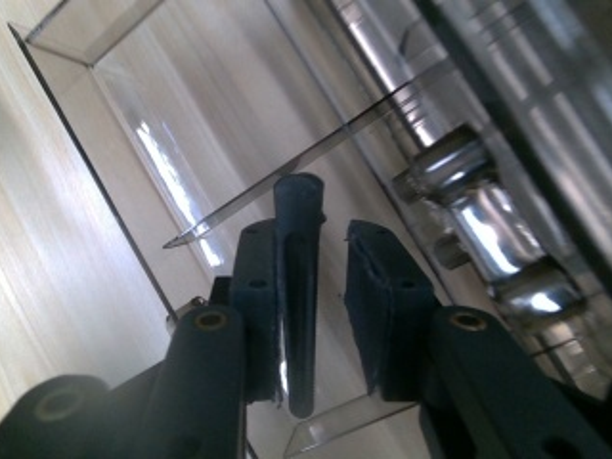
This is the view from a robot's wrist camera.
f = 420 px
Prompt: Checking: how far is the spot at (331, 425) from my camera right now in centimetres? Tell me briefly.
Response: It's about 16.8cm away.

Prompt: The spot at (0, 316) closer than 8cm to the lens?
Response: no

Prompt: What's the distance from my viewpoint to the spot at (299, 205) in centimetres? Tell me briefly.
Response: That's 9.3cm.

Prompt: Who's closer to the camera, the spot at (67, 215) or the spot at (435, 396)? Tell me briefly.
Response: The spot at (435, 396) is the nearer one.

Prompt: How far away does the spot at (272, 370) sit from the point where this was shot in centimetres? Tell me briefly.
Response: Somewhere near 7.4cm.

Prompt: quick q: the spot at (180, 194) under 22cm from the cam?
Response: yes

Prompt: How far is it from the spot at (435, 396) over to the spot at (299, 205) in centimetres? Tell me briefly.
Response: roughly 4.7cm

